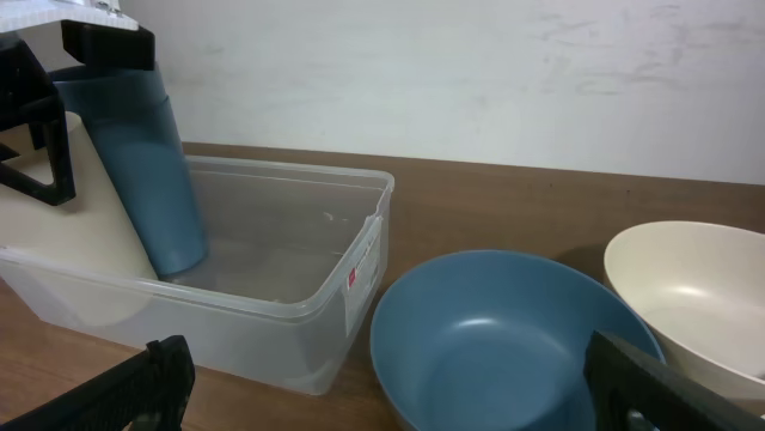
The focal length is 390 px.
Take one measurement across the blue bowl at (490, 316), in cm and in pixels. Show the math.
Physical size ≈ 16.5 cm
Edges: (371, 340), (655, 340)
Size in pixels = 655 - 371 = 284 px
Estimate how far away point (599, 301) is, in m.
0.265
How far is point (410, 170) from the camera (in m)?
0.607
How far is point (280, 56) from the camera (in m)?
0.626
